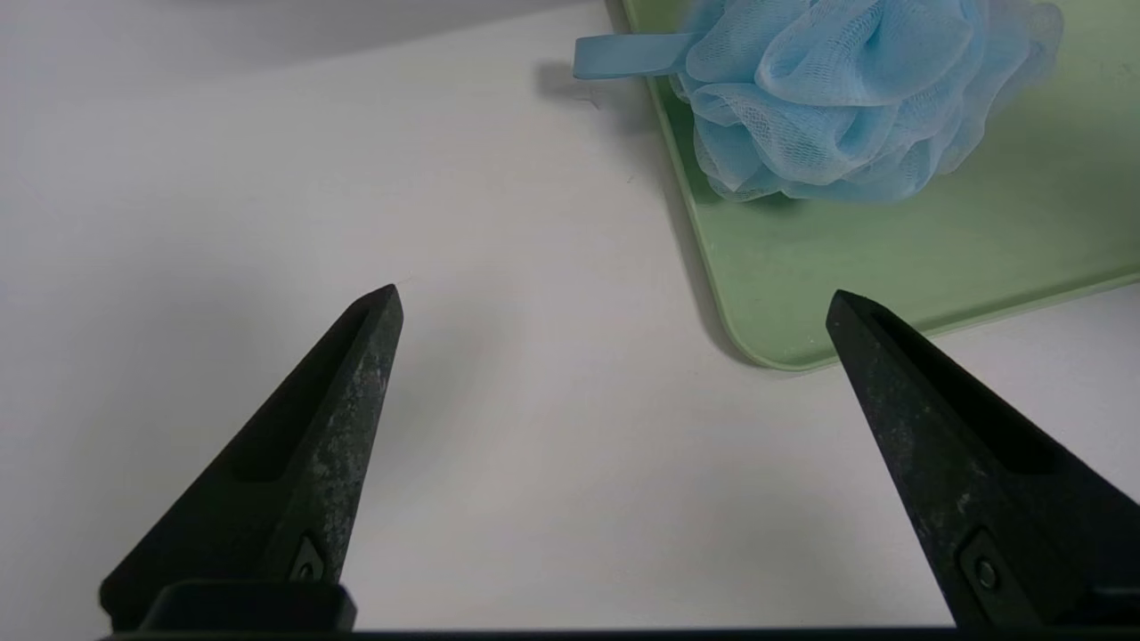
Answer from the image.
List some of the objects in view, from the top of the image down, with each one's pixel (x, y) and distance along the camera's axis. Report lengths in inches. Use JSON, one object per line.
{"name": "blue mesh bath sponge", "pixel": [834, 100], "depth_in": 8.3}
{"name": "green tray", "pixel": [1046, 211], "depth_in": 12.0}

